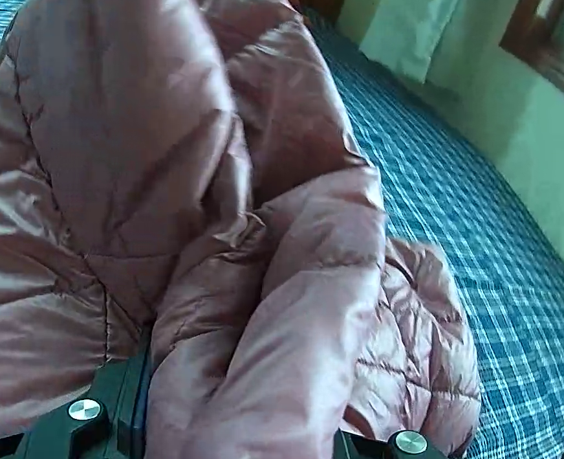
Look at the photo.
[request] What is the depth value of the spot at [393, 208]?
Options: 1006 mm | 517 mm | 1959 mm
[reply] 517 mm
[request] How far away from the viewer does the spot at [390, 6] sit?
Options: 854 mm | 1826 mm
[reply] 854 mm
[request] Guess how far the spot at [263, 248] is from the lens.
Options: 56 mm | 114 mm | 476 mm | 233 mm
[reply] 114 mm
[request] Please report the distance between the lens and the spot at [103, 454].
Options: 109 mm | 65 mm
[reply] 65 mm
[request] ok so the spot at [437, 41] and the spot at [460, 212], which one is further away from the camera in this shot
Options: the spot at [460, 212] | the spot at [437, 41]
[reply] the spot at [437, 41]
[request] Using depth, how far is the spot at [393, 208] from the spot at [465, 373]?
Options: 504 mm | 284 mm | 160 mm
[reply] 284 mm
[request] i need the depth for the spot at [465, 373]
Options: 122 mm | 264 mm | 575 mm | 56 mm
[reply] 264 mm
